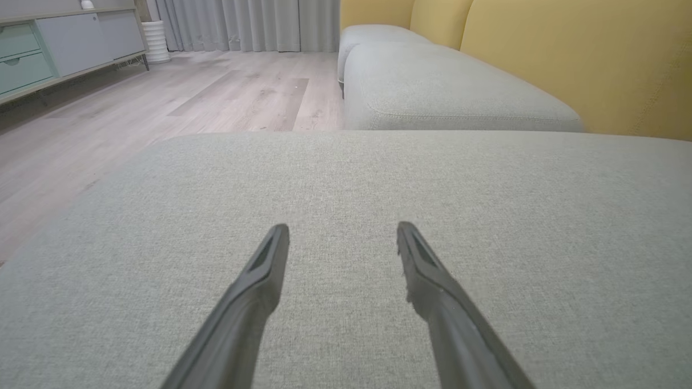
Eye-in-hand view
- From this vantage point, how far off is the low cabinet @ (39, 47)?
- 150.7 centimeters.
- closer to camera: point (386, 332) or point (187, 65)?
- Point (386, 332).
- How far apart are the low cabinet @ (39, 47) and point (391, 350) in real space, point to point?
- 244.4 centimeters.
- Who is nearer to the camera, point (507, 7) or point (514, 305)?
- Point (514, 305).
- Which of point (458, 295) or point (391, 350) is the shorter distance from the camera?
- Point (458, 295).
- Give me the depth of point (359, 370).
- 15.8 centimeters.
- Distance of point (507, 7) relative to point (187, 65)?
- 280.6 centimeters.
